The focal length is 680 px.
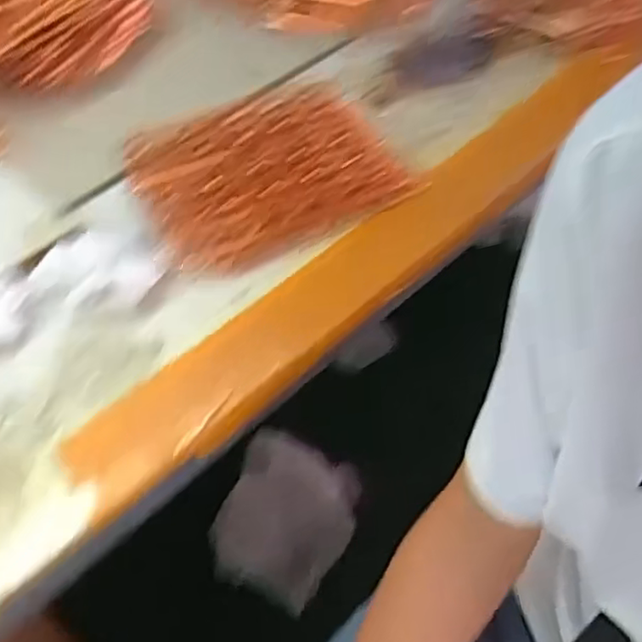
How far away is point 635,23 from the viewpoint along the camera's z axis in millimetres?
738

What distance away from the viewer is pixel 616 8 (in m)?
0.74

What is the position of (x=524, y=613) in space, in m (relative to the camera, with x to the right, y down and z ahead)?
(0.159, 0.229, 0.530)

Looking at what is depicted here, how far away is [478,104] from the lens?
0.74m

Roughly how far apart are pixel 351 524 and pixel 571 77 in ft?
2.37

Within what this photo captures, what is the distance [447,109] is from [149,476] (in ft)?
1.62

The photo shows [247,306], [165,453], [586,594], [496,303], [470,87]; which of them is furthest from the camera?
[496,303]

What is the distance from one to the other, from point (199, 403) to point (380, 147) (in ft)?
1.06

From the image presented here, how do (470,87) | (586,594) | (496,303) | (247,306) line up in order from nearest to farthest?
(586,594), (247,306), (470,87), (496,303)

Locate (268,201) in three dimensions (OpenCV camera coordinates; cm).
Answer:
(-4.8, -11.0, 62.4)

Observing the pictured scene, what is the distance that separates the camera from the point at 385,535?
43.30 inches

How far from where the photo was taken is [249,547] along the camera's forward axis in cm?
104.3

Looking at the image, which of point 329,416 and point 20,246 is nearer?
point 20,246

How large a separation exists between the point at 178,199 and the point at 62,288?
0.13 metres

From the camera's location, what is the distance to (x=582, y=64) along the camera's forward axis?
74.9cm

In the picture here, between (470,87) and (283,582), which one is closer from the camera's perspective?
(470,87)

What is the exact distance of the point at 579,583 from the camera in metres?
0.47

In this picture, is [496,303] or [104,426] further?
[496,303]

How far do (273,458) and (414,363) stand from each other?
26.3 centimetres

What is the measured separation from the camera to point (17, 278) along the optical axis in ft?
1.95

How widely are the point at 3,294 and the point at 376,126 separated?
0.40 meters

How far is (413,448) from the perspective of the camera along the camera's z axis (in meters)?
1.10

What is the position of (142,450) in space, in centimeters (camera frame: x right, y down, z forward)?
(-13.7, 9.9, 51.8)
